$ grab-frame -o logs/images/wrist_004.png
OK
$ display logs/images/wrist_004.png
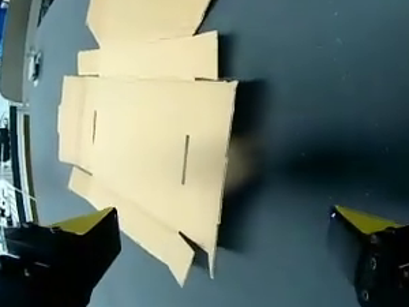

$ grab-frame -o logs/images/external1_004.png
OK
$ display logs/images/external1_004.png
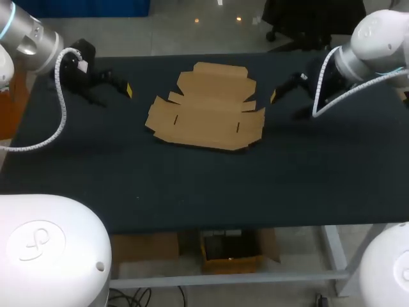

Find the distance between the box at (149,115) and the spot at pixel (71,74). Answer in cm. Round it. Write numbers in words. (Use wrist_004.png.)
Twenty-seven centimetres
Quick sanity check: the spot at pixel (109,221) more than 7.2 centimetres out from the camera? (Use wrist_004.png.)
Yes
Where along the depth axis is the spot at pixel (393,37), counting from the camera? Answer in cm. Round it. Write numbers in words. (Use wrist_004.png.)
Thirteen centimetres
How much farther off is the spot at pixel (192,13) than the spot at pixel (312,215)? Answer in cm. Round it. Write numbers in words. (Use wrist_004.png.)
Six centimetres
